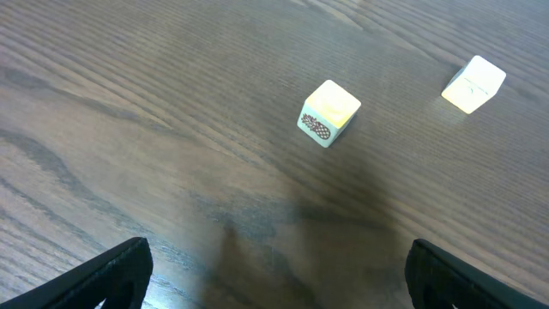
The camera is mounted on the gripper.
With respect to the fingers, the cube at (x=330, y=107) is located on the right.
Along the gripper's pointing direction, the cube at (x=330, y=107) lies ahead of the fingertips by 11 centimeters.
